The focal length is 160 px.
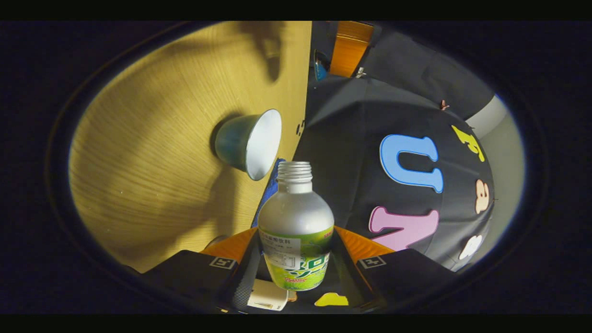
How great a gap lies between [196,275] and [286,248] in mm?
70

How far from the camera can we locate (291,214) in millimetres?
105

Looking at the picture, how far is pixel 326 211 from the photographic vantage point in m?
0.117

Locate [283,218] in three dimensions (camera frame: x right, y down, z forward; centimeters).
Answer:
(-0.9, 4.1, 10.4)

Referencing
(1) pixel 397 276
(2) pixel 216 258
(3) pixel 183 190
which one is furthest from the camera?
(3) pixel 183 190

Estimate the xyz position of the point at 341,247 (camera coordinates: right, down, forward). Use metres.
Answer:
(0.036, 0.068, 0.101)

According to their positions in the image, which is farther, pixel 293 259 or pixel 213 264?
pixel 293 259

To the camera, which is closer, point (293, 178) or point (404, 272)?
point (404, 272)

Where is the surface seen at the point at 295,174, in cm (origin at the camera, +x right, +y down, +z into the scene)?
(-0.1, 0.7, 11.6)

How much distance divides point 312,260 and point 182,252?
9.9 centimetres

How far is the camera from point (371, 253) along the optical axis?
0.269ft

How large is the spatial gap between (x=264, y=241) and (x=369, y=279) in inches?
3.42

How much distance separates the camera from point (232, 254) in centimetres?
8.4

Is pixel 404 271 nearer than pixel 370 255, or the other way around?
pixel 404 271

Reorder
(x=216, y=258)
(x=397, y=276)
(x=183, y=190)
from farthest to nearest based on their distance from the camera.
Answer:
(x=183, y=190) → (x=216, y=258) → (x=397, y=276)

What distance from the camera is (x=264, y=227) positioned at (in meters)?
0.109

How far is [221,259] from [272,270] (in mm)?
70

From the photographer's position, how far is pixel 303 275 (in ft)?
0.342

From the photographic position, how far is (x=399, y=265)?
5.7 centimetres

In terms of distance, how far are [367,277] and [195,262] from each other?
96 millimetres

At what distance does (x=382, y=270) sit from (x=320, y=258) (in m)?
0.063

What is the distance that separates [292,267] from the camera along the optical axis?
10.3 cm

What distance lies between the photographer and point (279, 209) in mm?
109
